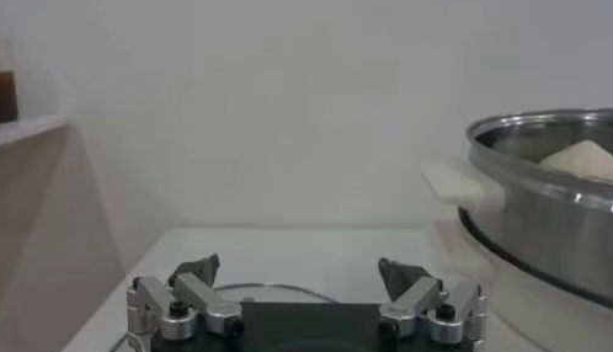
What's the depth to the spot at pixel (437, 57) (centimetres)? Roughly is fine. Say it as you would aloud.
Sixty centimetres.
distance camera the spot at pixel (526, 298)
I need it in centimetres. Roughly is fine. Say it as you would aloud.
Twenty-nine centimetres.
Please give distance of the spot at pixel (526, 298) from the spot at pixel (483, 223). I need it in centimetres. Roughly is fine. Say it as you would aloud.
Six centimetres.
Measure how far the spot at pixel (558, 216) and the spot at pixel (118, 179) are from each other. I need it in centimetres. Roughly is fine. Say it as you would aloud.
Sixty-six centimetres.
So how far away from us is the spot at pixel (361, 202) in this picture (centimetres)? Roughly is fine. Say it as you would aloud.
Sixty-seven centimetres.
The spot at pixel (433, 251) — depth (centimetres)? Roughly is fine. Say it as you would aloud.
Thirty-five centimetres.
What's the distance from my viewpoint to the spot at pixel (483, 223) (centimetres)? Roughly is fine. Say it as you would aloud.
Thirty-three centimetres.
